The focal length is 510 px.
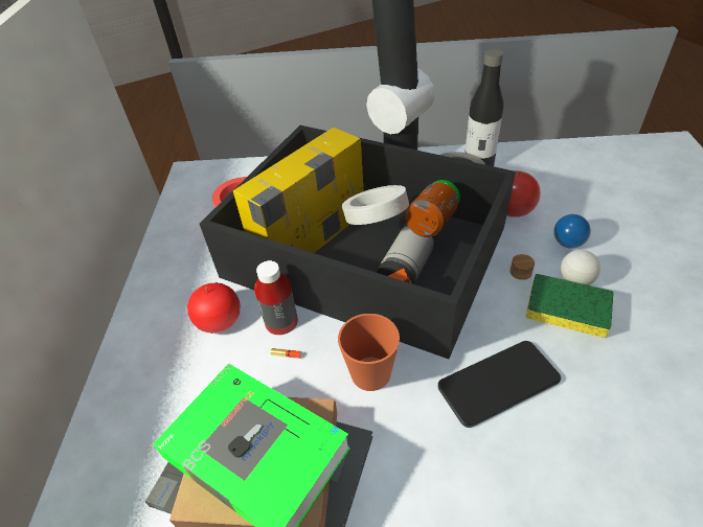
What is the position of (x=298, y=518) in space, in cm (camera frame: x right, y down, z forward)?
(-5.4, 26.1, 52.3)

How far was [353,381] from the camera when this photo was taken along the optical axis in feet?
2.28

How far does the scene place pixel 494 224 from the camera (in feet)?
2.46

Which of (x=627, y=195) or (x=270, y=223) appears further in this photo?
(x=627, y=195)

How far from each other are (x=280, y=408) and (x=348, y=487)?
121 mm

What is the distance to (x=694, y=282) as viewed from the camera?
781 millimetres

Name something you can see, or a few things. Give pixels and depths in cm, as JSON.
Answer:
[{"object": "bottle", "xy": [486, 111], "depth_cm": 90.7}, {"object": "phone", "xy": [498, 383], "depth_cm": 67.3}, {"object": "book", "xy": [272, 457], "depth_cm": 54.1}, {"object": "jar", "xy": [432, 208], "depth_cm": 75.0}]

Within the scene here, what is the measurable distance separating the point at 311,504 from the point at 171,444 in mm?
166

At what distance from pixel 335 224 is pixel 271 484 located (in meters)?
0.47

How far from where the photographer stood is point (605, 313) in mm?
719

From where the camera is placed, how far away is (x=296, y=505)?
0.51 m

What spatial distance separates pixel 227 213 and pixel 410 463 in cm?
45.9

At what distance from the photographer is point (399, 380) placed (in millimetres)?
696

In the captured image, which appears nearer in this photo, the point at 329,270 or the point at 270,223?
the point at 329,270

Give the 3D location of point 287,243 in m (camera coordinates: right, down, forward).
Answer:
(-0.102, -0.032, 0.806)

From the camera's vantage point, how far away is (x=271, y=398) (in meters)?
0.59

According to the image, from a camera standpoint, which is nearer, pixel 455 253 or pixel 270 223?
pixel 270 223

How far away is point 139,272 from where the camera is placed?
0.88 m
